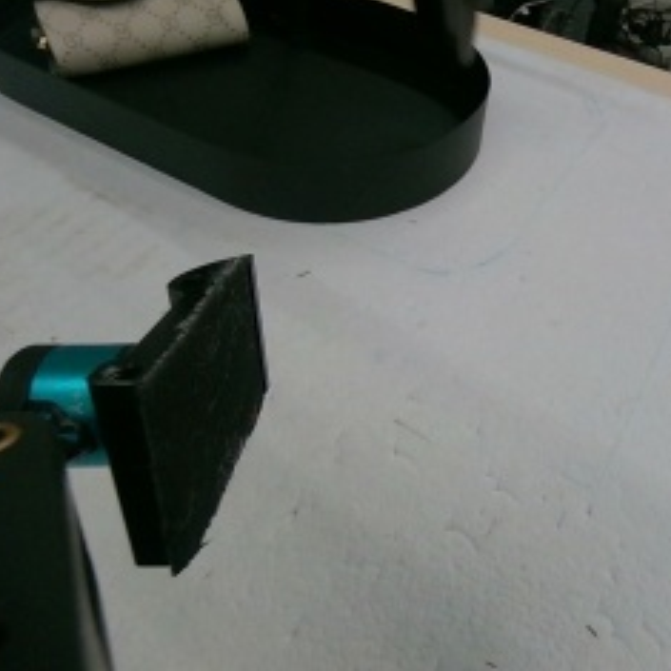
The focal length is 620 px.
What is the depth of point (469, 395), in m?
0.212
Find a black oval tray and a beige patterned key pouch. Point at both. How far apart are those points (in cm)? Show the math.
Black oval tray: at (315, 121), depth ≈ 31.7 cm
Beige patterned key pouch: at (109, 27), depth ≈ 32.1 cm
Offset in the image plane ≈ 11.9 cm
Depth offset = 32.1 − 31.7 = 0.4 cm
Distance = √(offset in the image plane² + depth offset²) = √(11.9² + 0.4²) = 11.9 cm
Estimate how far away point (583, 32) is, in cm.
156.6
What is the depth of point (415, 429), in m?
0.202
